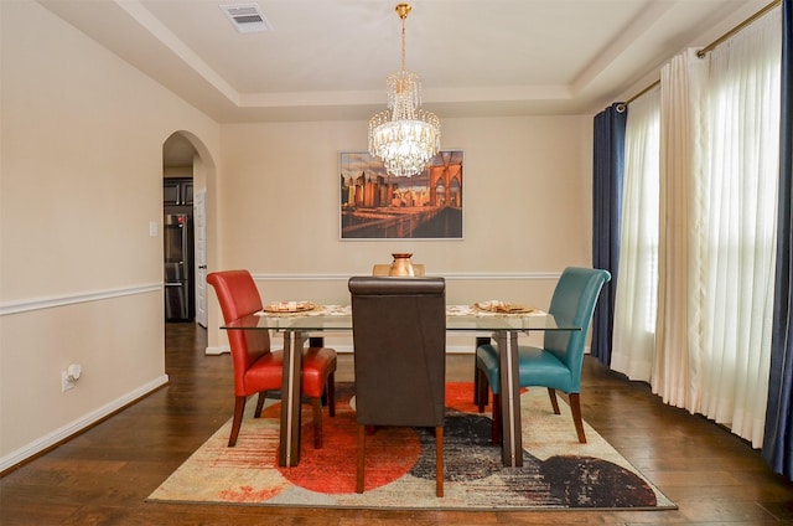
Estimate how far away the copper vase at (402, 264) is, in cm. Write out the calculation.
Edge pixels: (389, 272), (414, 272)
Real size: about 18.4 cm
Size in the image = 414 - 389 = 25 px
Focal length: about 390 px
Distance from the camera = focal length * real size / size in the image = 390 * 18.4 / 25 = 287.0 cm
